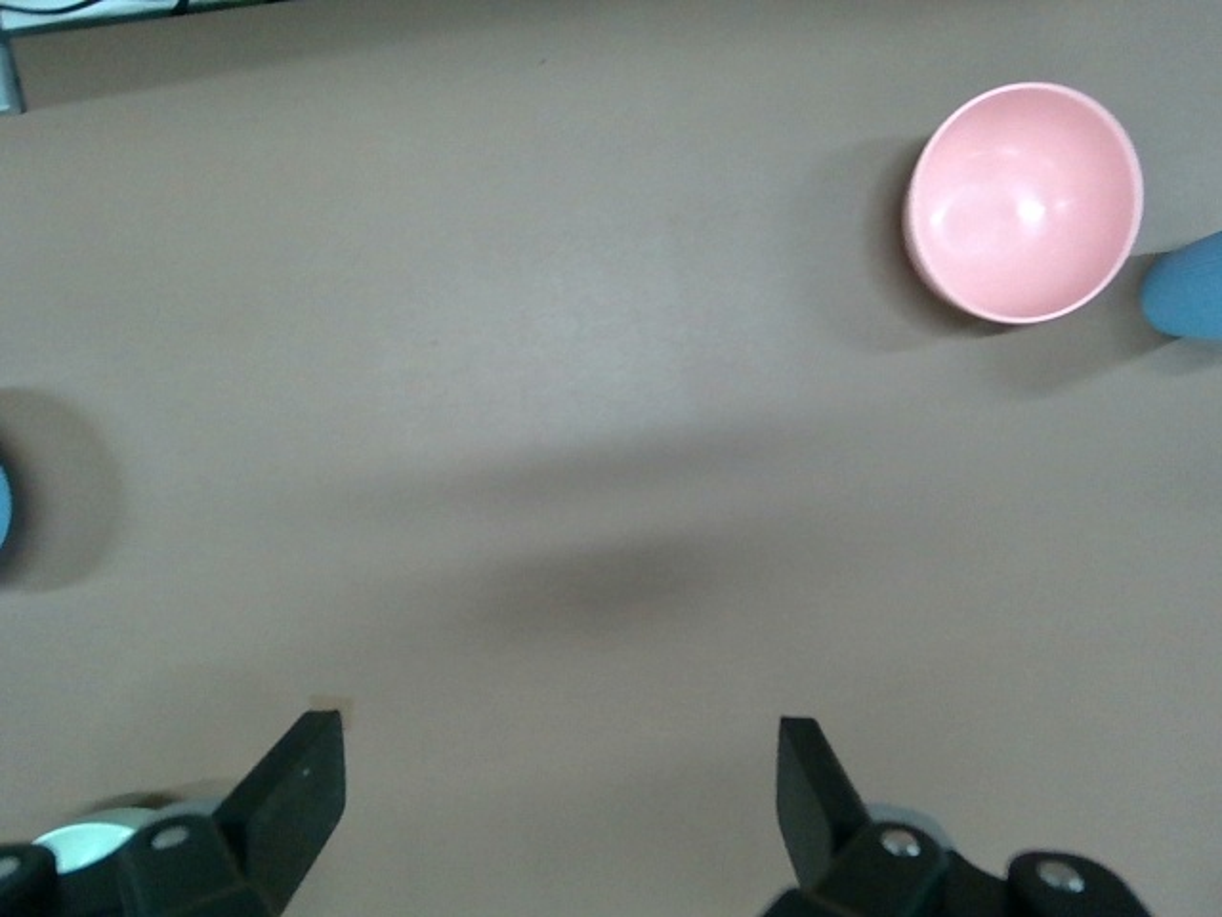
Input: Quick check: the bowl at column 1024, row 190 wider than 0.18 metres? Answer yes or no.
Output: no
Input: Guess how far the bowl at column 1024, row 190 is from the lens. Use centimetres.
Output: 46 centimetres
